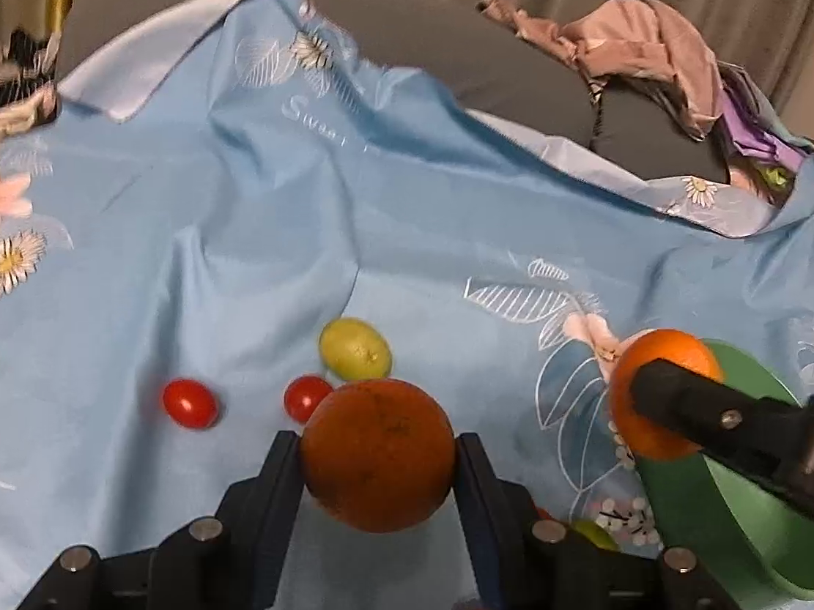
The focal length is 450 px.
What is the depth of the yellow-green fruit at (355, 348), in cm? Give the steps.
True size ≈ 4.0 cm
Opposite edges: (319, 353), (388, 344)
Apparent size = √((388 − 319)² + (353 − 344)²) = 70 px
Depth = focal length × true size / apparent size = 450 × 4.0 / 70 = 25.7 cm
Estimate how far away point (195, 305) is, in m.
0.254
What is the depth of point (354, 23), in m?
0.442
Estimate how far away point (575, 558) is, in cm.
6.8
